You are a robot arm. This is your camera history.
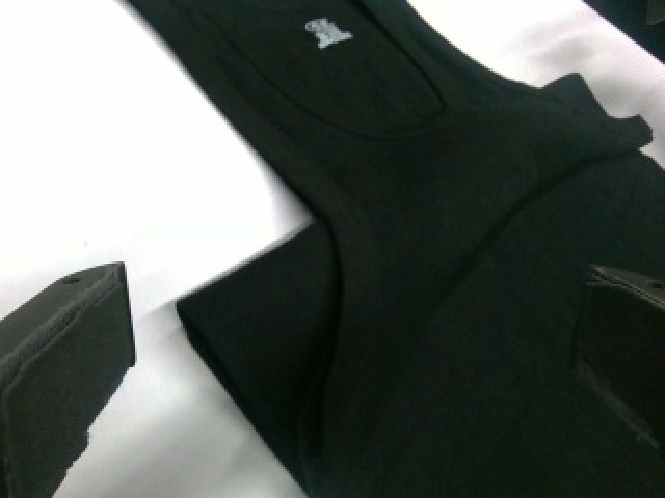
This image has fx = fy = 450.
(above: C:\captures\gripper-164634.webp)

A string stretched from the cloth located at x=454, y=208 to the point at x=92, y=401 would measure 8.0 in.
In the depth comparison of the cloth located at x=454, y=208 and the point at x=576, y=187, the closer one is the cloth located at x=454, y=208.
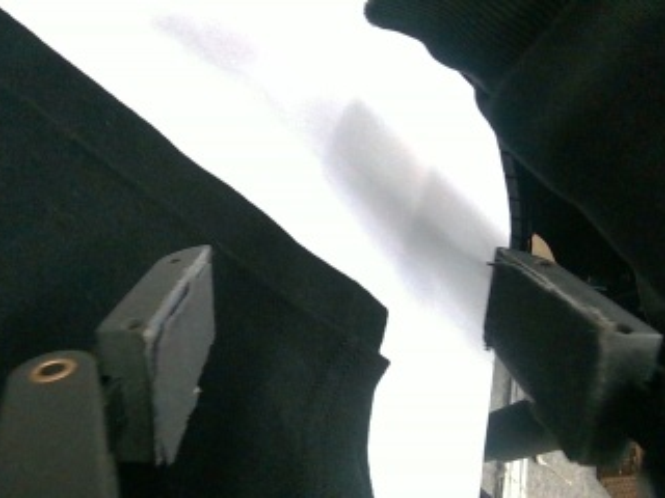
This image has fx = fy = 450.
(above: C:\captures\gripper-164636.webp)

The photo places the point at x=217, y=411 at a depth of 5.1 in.
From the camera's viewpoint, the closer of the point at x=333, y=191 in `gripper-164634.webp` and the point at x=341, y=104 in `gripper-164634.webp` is the point at x=333, y=191 in `gripper-164634.webp`.
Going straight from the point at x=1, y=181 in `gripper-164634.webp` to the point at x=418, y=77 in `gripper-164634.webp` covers 9.6 in.
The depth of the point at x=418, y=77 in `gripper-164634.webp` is 11.8 in.
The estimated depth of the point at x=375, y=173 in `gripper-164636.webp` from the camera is 8.9 in.
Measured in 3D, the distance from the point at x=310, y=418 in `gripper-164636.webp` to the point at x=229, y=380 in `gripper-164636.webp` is 1.2 in.
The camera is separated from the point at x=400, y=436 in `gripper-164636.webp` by 6.7 in.
